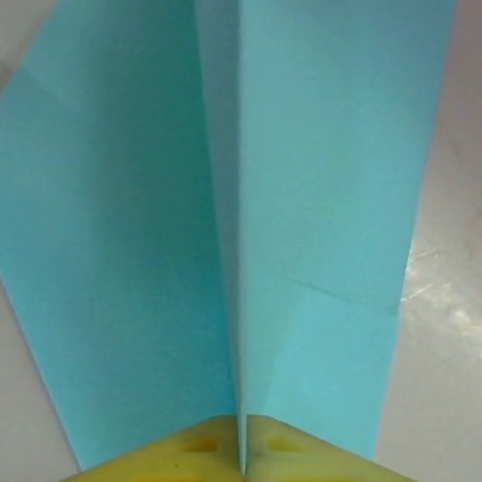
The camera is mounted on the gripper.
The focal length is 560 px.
Input: What is the Euclidean distance from the gripper fingertips to the paper at <191, 173>?
[a] 17.3cm [b] 6.0cm [c] 10.2cm
Output: [b]
